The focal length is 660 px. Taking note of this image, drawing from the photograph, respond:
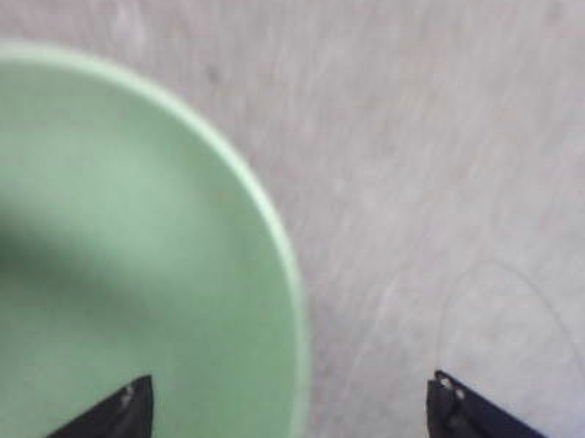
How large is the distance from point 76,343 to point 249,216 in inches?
4.00

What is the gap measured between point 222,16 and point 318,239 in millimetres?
110

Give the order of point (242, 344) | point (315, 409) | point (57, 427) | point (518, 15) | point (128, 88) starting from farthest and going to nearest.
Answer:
point (518, 15)
point (315, 409)
point (57, 427)
point (242, 344)
point (128, 88)

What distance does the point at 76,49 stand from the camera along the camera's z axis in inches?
11.55

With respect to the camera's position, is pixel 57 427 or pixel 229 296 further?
pixel 57 427

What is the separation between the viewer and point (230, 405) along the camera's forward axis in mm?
202

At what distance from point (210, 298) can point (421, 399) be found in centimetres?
10.8

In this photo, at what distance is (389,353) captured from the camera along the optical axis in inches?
10.78

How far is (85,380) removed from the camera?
0.245 meters

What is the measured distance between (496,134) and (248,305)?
16.1cm

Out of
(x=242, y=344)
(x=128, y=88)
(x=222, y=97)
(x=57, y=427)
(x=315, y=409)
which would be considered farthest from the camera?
(x=222, y=97)

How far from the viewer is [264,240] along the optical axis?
188 mm

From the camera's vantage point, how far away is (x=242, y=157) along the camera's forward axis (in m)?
0.288

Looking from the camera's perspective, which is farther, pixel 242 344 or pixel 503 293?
pixel 503 293

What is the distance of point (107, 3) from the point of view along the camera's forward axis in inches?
11.84

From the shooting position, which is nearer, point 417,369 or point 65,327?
point 65,327

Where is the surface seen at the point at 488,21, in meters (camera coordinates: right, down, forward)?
(0.092, -0.092, 0.319)

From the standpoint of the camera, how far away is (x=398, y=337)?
0.905ft

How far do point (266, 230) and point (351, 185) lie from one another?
0.367 feet

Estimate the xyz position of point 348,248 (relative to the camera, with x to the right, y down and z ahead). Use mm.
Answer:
(24, 13, 283)

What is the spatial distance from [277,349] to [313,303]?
0.287ft

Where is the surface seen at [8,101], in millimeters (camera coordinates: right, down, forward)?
(-80, -33, 190)

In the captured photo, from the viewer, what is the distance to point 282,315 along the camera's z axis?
190 mm
